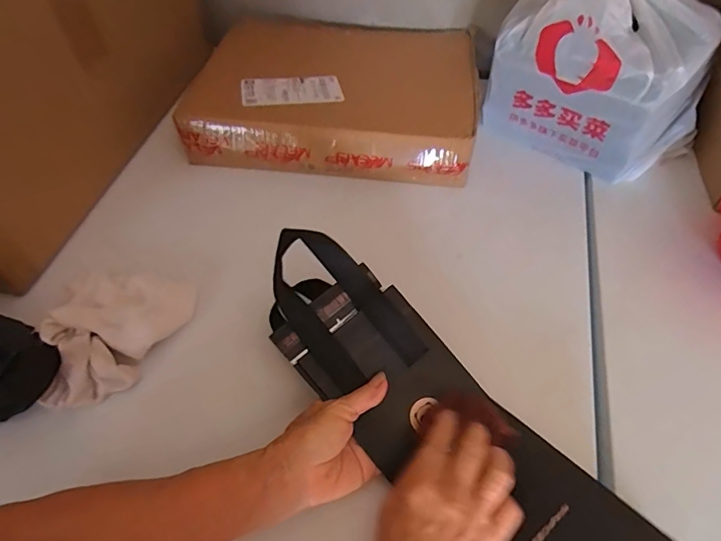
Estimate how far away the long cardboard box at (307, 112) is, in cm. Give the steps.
Edges: (179, 98), (478, 122)
Actual size ≈ 42.6 cm
Apparent size = √((478 - 179)² + (122 - 98)²) = 300 px
Focal length ≈ 470 px
Distance = focal length × actual size / apparent size = 470 × 42.6 / 300 = 66.7 cm
